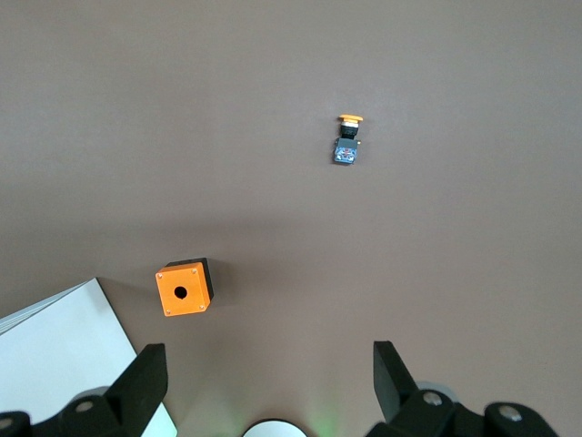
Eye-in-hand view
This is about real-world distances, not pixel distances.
Between the point at [204, 368] and the point at [486, 113], the distance is 68.6 cm.
Measured from the camera, the farther of the point at [115, 21] and the point at [204, 368] is the point at [204, 368].
Looking through the camera, the point at [115, 363] is about 60.2 cm away.
